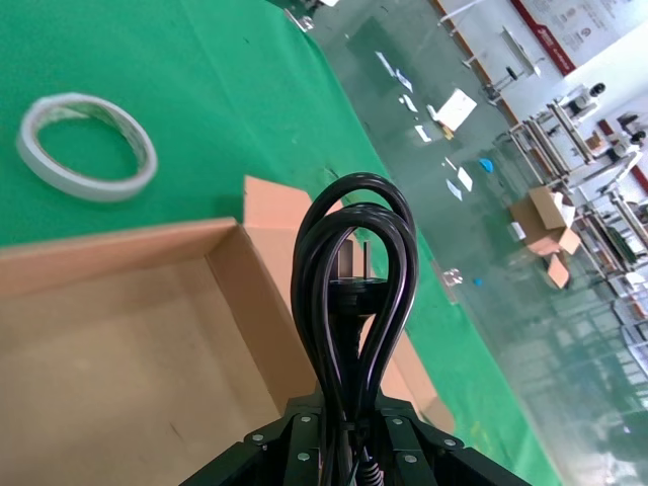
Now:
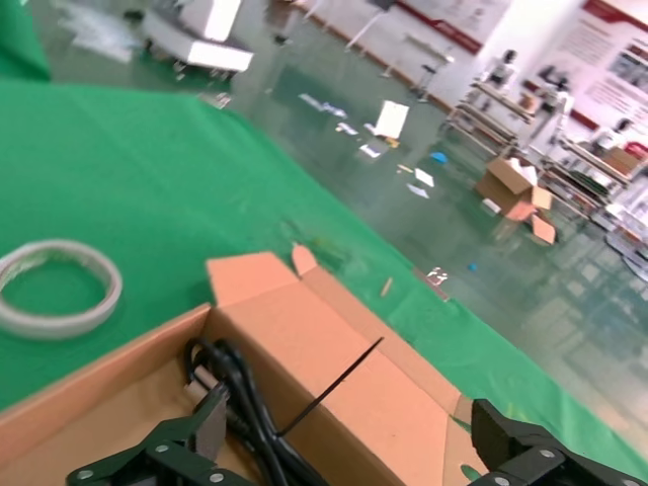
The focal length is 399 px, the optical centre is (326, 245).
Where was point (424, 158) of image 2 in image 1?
[472, 160]
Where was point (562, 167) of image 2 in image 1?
[601, 219]
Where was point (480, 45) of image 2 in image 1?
[573, 67]
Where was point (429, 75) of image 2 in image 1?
[509, 79]
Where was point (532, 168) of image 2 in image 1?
[572, 209]
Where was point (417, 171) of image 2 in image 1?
[460, 171]
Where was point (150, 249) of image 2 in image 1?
[192, 144]
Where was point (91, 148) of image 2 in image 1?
[165, 21]
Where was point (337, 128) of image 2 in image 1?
[401, 98]
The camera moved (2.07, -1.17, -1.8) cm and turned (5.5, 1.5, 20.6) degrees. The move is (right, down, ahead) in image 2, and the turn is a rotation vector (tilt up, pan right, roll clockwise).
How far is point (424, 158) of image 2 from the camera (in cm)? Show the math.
In image 1: (472, 160)
Lens distortion: small
Corrected for the turn = (472, 160) rotated by (-5.5, -1.5, -20.6) degrees = (426, 157)
Disparity in x = 426 − 424 = 2 px, too small to triangulate
Estimated depth ≈ 419.3 cm
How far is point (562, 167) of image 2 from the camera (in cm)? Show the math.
In image 1: (601, 219)
Lens distortion: small
Corrected for the turn = (601, 219) rotated by (-5.5, -1.5, -20.6) degrees = (564, 166)
Disparity in x = 564 − 562 = 2 px, too small to triangulate
Estimated depth ≈ 580.3 cm
